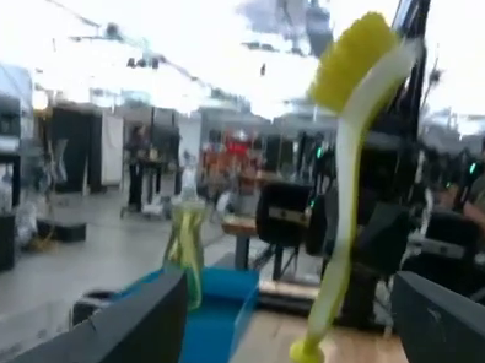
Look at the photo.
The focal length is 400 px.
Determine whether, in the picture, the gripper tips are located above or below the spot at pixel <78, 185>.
In the picture, the gripper tips are below the spot at pixel <78, 185>.
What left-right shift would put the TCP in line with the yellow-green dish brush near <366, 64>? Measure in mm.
My estimate is 55 mm to the right.
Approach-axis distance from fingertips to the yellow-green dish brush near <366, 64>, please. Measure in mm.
Approximately 172 mm.
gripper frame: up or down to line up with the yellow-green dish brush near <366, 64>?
You'd move up.
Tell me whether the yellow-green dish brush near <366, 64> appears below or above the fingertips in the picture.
In the picture, the yellow-green dish brush near <366, 64> is above the fingertips.
